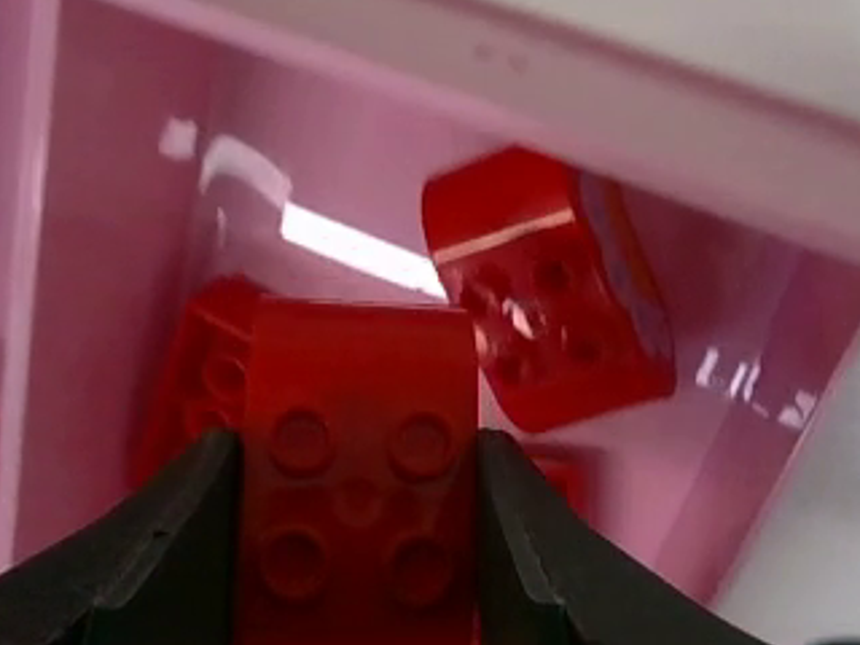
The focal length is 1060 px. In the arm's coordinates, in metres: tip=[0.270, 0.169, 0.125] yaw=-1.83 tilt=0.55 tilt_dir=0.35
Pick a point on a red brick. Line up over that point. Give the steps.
Red brick: pixel (353, 514)
Where the gripper would land: (356, 453)
Offset right in the image ≈ 0.004 m
Offset up in the image ≈ -0.001 m
Image right, in the arm's axes = (cos(yaw), sin(yaw)) = (cos(-1.83), sin(-1.83)) = (-0.256, -0.967)
Image up, in the arm's axes = (-sin(yaw), cos(yaw)) = (0.967, -0.256)
Move = offset right * image right + offset up * image up = 0.004 * (-0.256, -0.967) + (-0.001) * (0.967, -0.256) = (-0.002, -0.004) m
Goal = tip + move = (0.270, 0.169) + (-0.002, -0.004) = (0.268, 0.165) m
Length of the move = sqrt((-0.002)^2 + (-0.004)^2) = 0.004 m
Already lined up (within 0.02 m)? 0.004 < 0.02, so yes
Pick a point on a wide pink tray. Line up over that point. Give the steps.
Wide pink tray: pixel (807, 194)
Where the gripper would land: (356, 453)
Offset right in the image ≈ 0.056 m
Offset up in the image ≈ 0.028 m
Image right, in the arm's axes = (cos(yaw), sin(yaw)) = (cos(-1.83), sin(-1.83)) = (-0.256, -0.967)
Image up, in the arm's axes = (-sin(yaw), cos(yaw)) = (0.967, -0.256)
Move = offset right * image right + offset up * image up = 0.056 * (-0.256, -0.967) + 0.028 * (0.967, -0.256) = (0.013, -0.061) m
Goal = tip + move = (0.270, 0.169) + (0.013, -0.061) = (0.283, 0.108) m
Length of the move = sqrt(0.013^2 + (-0.061)^2) = 0.062 m
Already lined up (within 0.02 m)? 0.062 >= 0.02, so no
